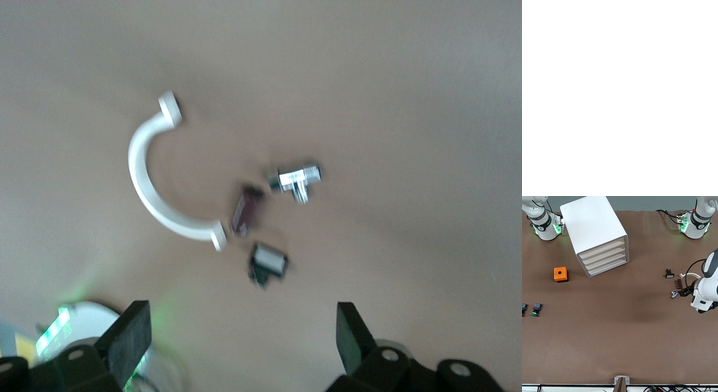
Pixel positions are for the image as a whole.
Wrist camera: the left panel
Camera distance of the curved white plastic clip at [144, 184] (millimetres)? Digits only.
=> 415
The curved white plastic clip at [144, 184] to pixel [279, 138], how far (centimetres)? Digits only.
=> 19.2
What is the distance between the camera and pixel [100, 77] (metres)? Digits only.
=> 0.367
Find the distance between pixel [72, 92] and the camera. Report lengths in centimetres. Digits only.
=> 38.5
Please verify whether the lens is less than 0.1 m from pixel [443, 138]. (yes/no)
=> no
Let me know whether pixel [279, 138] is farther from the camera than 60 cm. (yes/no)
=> no
